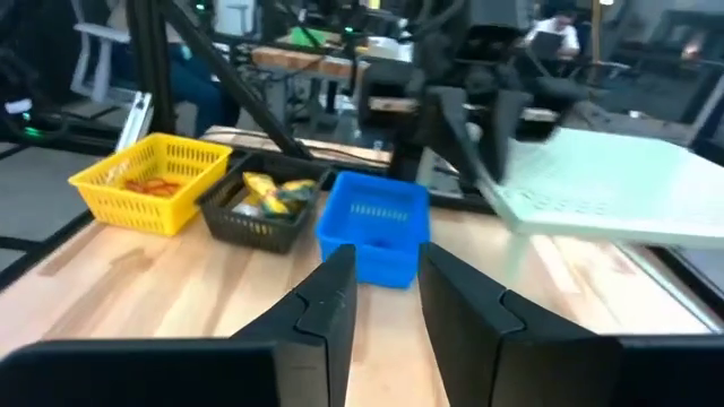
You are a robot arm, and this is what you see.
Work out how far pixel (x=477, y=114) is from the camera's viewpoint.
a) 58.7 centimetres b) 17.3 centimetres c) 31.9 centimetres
c) 31.9 centimetres
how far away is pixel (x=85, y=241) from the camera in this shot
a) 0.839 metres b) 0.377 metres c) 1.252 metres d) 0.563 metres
b) 0.377 metres
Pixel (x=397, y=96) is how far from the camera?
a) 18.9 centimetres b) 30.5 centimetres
b) 30.5 centimetres
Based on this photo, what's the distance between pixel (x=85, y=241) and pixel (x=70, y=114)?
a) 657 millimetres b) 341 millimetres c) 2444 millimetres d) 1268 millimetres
b) 341 millimetres
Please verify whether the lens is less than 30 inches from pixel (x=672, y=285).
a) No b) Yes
b) Yes
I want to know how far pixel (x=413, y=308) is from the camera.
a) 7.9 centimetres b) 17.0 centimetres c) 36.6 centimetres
c) 36.6 centimetres
